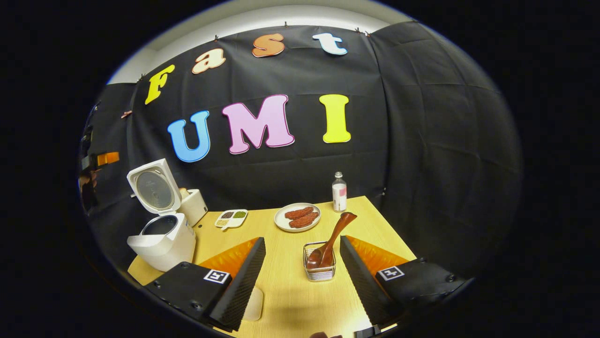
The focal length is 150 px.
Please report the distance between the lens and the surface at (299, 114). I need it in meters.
~0.720 meters

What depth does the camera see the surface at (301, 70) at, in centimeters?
~64.9 centimeters

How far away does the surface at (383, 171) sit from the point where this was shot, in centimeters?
~86.4 centimeters

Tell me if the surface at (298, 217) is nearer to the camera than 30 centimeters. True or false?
false

